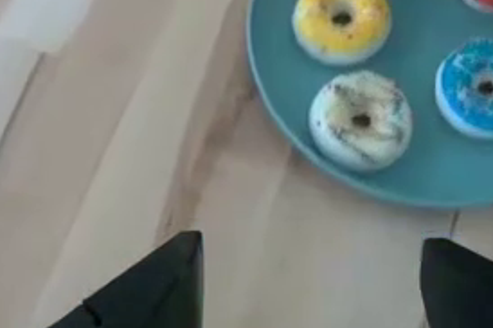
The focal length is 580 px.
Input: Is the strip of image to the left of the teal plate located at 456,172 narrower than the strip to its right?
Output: No
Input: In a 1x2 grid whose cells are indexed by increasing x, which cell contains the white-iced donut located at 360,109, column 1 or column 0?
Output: Column 1
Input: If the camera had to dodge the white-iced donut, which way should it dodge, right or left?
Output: Left
